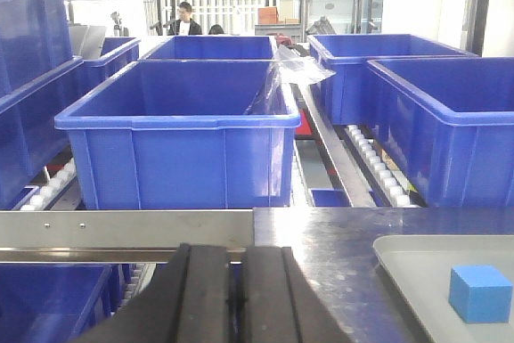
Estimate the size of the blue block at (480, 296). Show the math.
True size ≈ 4.9 cm
Edges: (480, 265), (480, 322)
Apparent size = 322 - 265 = 57 px
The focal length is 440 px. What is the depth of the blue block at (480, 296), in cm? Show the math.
Distance from the camera = focal length × true size / apparent size = 440 × 4.9 / 57 = 37.8 cm
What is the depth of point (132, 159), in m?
0.648
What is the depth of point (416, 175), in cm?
72.5
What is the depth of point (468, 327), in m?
0.365
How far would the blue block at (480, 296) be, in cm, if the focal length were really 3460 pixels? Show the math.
Distance from the camera = focal length × true size / apparent size = 3460 × 4.9 / 57 = 297.4 cm
